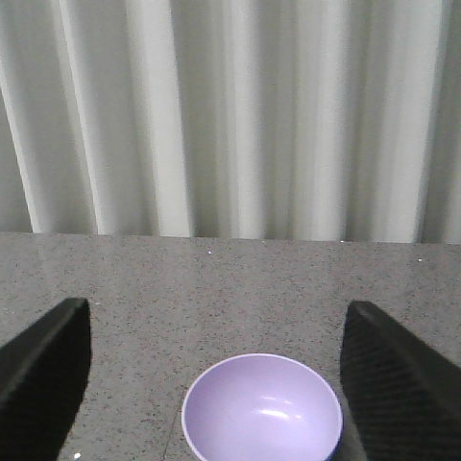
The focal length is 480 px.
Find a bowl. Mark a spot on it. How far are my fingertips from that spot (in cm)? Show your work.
Where the fingertips would meet: pixel (221, 336), depth: about 12.0 cm
Bowl: pixel (257, 407), depth: about 45.5 cm
Ahead = object depth - fingertip depth = 45.5 - 12.0 = 33.5 cm
Right of the fingertips: about 3.5 cm
Down from the fingertips: about 15.0 cm
Total distance = sqrt(ahead^2 + right^2 + down^2) = sqrt(33.5^2 + 3.5^2 + 15.0^2) = 36.9 cm
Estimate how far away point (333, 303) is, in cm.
63.9
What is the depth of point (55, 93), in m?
0.805
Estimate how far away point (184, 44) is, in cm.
71.0
